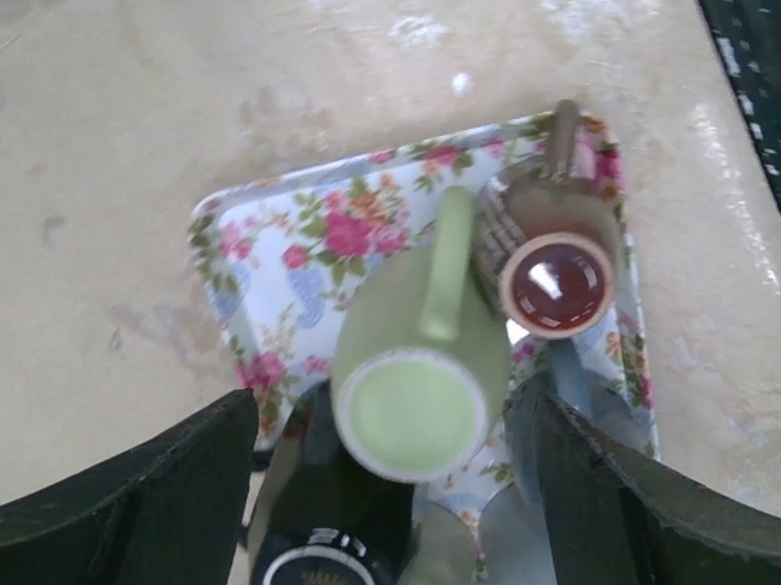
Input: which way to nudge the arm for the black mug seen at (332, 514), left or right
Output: left
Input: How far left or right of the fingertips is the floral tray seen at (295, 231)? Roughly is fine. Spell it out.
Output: left: six centimetres
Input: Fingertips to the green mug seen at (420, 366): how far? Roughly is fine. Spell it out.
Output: seven centimetres
